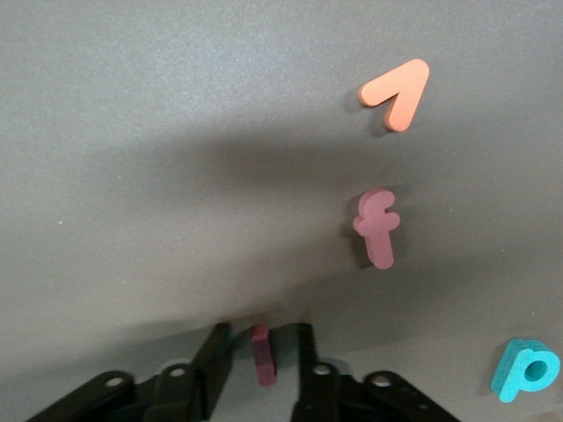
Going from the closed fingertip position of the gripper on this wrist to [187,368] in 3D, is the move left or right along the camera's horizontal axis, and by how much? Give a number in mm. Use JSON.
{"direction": "left", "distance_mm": 23}

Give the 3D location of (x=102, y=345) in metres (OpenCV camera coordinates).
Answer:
(-0.082, 0.059, 0.152)

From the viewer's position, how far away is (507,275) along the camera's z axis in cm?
15.4

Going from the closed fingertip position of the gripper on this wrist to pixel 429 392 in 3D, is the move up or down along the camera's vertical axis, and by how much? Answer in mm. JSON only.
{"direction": "down", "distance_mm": 27}

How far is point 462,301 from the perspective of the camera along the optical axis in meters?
0.157

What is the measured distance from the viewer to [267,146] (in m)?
0.133

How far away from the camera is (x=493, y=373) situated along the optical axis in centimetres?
16.9

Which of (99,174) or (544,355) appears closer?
(99,174)

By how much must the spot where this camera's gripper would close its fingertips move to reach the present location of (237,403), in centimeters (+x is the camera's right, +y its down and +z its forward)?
(-1.2, 2.9, 0.0)

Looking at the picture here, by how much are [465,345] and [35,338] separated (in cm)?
19.8

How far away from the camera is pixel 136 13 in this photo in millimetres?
118

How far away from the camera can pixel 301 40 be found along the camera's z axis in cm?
12.4

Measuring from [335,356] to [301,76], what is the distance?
4.90 inches

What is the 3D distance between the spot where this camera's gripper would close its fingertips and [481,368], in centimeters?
10.9

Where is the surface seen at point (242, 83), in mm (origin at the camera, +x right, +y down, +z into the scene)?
(-16, -49, 126)

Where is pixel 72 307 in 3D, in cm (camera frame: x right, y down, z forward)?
(-9.2, 4.0, 14.6)

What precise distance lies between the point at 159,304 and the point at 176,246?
2.8cm

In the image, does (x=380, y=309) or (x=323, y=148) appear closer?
(x=323, y=148)

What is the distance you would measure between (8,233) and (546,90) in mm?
222

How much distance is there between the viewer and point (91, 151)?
0.425 ft

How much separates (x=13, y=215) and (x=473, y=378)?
22.1 centimetres

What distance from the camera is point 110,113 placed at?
12.6 centimetres

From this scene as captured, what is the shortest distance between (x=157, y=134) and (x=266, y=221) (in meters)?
0.054

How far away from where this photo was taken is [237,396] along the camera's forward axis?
6.44 inches

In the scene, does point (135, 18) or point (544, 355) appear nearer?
point (135, 18)
